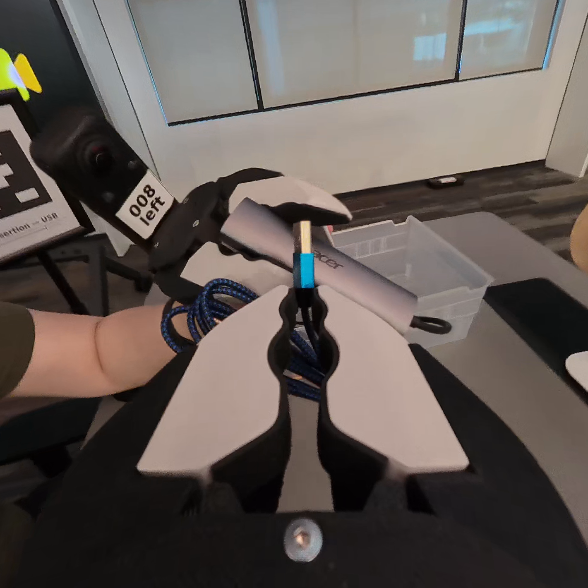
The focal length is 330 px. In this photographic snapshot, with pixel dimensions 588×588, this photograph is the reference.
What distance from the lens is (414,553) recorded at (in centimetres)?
4.6

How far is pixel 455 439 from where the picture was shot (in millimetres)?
67

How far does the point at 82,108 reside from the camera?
193mm

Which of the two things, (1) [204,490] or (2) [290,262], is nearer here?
(1) [204,490]

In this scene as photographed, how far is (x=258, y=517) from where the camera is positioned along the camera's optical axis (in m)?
0.052

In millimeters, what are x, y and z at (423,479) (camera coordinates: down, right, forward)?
(35, 24, 60)

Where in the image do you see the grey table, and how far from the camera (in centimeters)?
(582, 447), 30.9 centimeters

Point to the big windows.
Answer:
[341, 4]

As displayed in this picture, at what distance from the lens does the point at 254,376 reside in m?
0.084

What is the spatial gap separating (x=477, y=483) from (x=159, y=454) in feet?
0.201

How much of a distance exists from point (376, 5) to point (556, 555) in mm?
3116

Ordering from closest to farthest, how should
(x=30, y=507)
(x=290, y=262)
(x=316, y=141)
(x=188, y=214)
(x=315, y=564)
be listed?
(x=315, y=564) → (x=290, y=262) → (x=188, y=214) → (x=30, y=507) → (x=316, y=141)

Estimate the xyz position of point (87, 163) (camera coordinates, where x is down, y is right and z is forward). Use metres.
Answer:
(-0.073, -0.116, 0.198)

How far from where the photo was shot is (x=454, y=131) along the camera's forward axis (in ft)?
9.064

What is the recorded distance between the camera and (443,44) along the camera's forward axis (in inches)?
98.72

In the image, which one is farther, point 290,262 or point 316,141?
point 316,141

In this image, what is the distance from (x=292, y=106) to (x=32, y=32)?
181.1 cm

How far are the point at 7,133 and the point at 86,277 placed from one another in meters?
1.790

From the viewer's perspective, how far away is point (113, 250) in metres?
2.715
